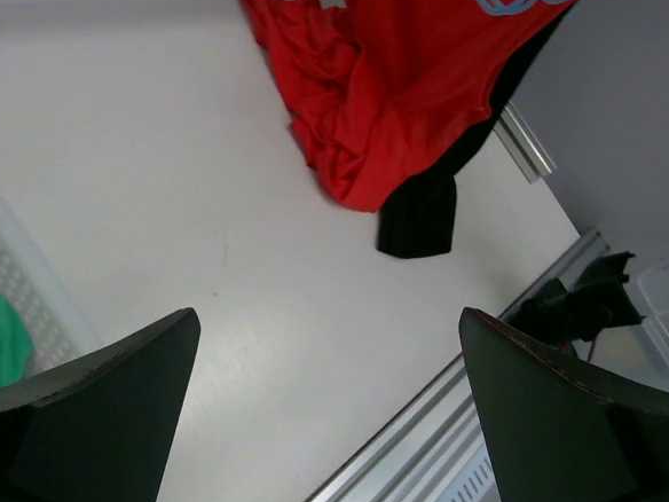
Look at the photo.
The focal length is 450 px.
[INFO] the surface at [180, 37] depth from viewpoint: 20.2 in.
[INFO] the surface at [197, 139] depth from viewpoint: 18.7 in.
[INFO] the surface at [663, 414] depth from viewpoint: 2.4 in.
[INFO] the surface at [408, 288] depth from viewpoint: 21.4 in.
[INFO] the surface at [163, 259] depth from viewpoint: 16.1 in.
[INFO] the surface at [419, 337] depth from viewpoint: 20.6 in.
